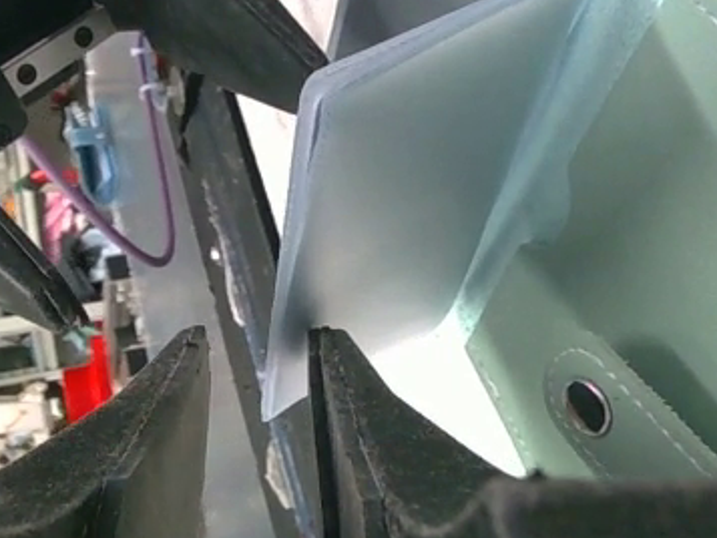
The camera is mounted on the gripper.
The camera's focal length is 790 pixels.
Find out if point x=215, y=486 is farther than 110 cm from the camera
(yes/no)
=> No
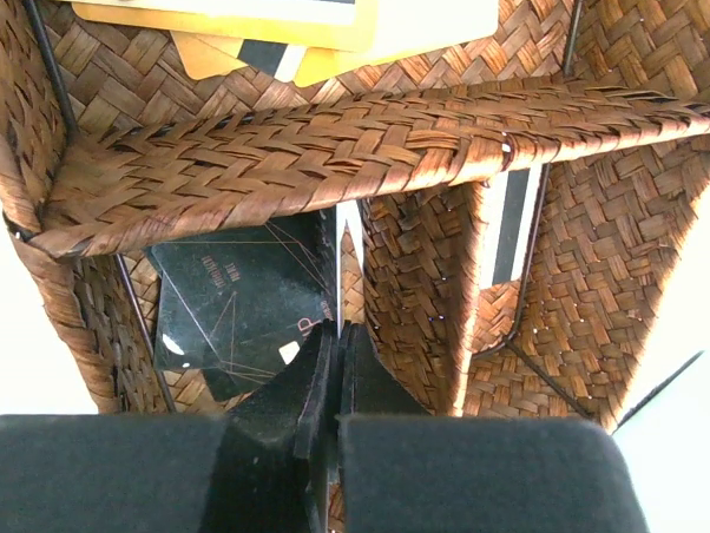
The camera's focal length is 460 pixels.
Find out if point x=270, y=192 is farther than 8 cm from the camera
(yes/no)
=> Yes
